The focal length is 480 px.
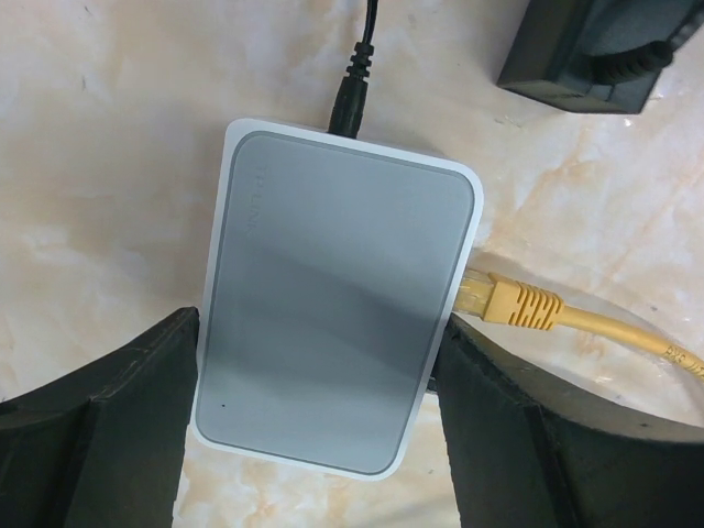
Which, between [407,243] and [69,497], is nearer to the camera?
[69,497]

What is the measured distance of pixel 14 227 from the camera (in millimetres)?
145

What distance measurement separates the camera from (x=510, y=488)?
91mm

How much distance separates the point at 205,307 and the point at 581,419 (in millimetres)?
98

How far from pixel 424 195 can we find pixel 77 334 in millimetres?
126

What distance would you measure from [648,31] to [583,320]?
0.08 meters

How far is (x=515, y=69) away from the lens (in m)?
0.13

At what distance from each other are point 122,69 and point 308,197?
0.225ft

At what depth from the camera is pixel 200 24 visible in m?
0.13

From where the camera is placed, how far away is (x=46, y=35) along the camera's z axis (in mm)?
129

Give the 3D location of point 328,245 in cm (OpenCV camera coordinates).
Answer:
(-0.7, -0.5, 12.8)

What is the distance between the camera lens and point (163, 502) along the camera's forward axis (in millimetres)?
107

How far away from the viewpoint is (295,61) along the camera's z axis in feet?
0.45

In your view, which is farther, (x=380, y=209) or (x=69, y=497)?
(x=380, y=209)

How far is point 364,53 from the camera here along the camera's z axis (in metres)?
0.13

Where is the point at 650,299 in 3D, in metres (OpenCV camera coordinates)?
(0.100, 0.012, 0.168)

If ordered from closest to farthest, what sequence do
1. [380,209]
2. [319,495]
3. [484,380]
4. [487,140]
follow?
1. [484,380]
2. [380,209]
3. [487,140]
4. [319,495]
